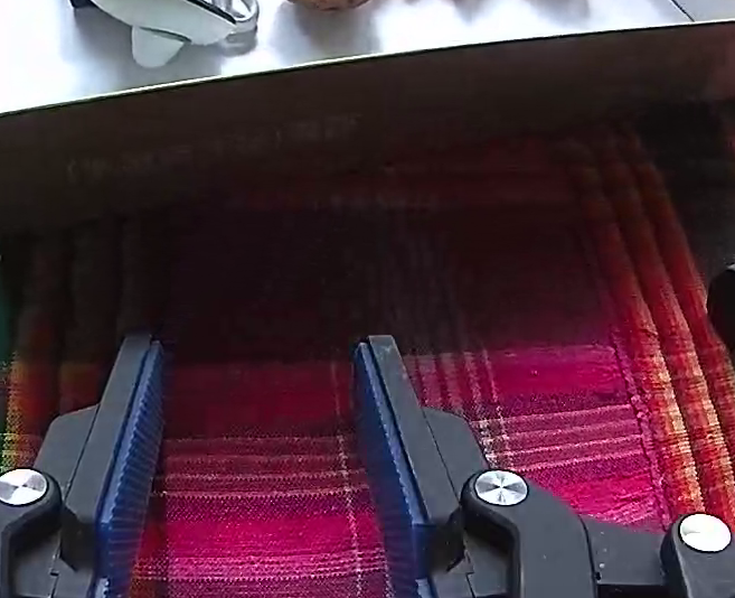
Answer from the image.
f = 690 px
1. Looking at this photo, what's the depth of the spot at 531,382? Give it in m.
0.143
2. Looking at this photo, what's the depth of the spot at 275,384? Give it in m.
0.133
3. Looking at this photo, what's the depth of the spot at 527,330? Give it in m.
0.149
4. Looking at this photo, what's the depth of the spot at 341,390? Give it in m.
0.135
